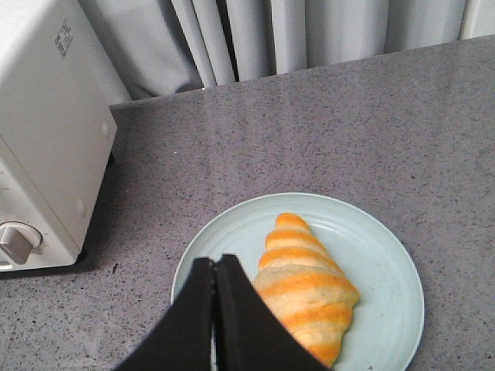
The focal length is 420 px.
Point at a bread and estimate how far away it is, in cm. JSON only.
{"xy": [301, 284], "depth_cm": 31.8}
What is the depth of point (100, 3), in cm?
57.0
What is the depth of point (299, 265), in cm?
33.6
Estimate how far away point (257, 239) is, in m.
0.412
